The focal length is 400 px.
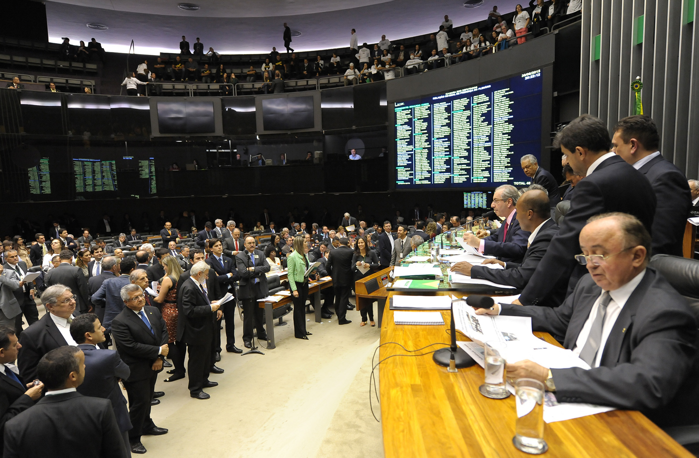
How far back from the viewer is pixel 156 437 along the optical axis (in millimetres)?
4062

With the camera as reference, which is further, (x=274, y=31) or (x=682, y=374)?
(x=274, y=31)

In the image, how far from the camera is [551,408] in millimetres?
1249

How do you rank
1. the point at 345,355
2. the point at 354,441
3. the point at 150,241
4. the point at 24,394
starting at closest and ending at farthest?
1. the point at 24,394
2. the point at 354,441
3. the point at 345,355
4. the point at 150,241

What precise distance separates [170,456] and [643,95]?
27.9 ft

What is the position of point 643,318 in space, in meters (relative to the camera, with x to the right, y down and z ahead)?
(0.98, 0.30, 1.34)

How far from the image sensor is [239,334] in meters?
7.33

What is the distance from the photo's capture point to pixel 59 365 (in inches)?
86.4

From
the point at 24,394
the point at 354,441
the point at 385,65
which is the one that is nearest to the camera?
the point at 24,394

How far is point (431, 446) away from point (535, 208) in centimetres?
182

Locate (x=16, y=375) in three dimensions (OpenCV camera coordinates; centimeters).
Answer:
(-232, 102, 281)

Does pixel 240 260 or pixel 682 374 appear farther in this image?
pixel 240 260

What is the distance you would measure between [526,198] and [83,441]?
2848 mm

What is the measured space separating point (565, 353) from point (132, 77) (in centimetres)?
1884

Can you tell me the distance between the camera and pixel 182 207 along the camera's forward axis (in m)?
18.1

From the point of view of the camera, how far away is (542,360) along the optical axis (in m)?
1.47

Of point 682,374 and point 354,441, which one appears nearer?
point 682,374

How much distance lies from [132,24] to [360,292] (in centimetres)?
1945

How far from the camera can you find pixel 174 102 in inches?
646

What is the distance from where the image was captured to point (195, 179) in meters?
16.9

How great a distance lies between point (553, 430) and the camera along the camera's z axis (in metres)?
1.15

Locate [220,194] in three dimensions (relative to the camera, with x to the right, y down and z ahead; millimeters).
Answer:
(-5377, -1449, 16875)

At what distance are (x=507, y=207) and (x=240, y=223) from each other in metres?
15.5
